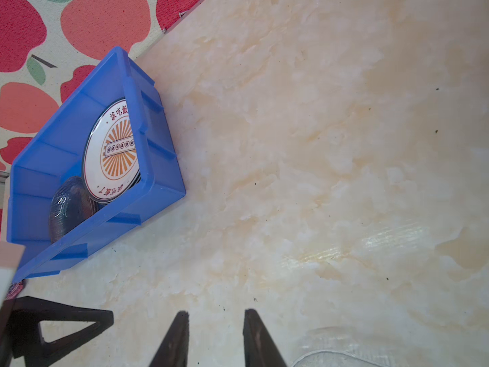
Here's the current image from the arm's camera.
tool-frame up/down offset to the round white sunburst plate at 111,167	Down by 5.6cm.
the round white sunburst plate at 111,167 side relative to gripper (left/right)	Left.
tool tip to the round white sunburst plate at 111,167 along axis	32.2cm.
